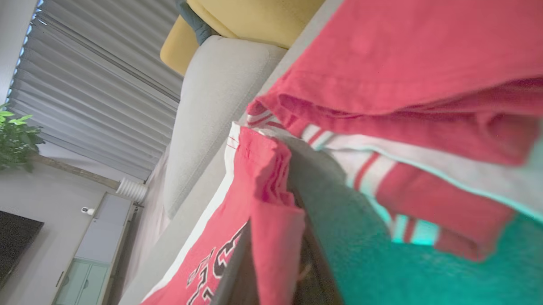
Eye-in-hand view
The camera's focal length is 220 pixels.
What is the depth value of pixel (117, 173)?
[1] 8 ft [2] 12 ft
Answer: 2
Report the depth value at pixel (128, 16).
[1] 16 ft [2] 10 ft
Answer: 2
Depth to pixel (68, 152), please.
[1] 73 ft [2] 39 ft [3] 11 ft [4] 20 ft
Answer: 3
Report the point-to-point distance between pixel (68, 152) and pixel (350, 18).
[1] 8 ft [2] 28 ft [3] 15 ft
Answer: 3
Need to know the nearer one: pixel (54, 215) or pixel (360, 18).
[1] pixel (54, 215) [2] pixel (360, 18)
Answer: 2
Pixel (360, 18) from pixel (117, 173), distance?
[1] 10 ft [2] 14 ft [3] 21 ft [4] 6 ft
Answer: 2
